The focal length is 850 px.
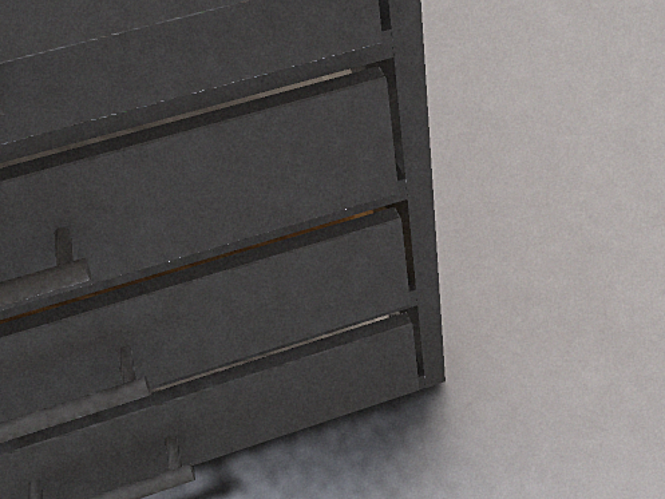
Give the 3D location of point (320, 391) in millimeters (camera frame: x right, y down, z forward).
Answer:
(-8, 98, 587)

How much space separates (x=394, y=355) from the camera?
1.910ft

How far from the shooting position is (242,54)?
0.39m

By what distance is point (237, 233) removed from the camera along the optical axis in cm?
46.6

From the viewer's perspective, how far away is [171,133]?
1.355 ft

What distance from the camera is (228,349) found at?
529mm

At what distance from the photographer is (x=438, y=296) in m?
0.57

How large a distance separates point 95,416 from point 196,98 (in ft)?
0.78

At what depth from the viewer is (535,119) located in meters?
0.84

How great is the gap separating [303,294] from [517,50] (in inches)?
20.68

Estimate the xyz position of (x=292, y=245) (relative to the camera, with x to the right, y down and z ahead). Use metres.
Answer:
(-0.023, -0.002, 0.490)

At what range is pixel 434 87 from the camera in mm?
897

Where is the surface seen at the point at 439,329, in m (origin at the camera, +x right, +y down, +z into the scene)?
(0.075, 0.057, 0.596)

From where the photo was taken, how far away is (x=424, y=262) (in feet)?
1.78
